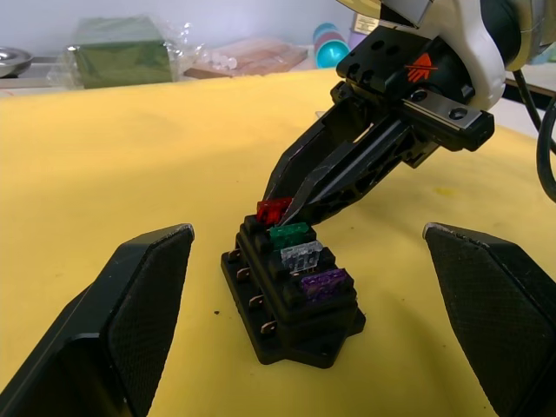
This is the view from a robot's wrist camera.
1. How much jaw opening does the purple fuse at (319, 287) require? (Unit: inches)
0.4 in
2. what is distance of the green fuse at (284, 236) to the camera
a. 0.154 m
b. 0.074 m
a
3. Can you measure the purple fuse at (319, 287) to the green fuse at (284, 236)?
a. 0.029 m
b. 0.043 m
a
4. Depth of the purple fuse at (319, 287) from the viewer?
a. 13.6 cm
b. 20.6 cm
a
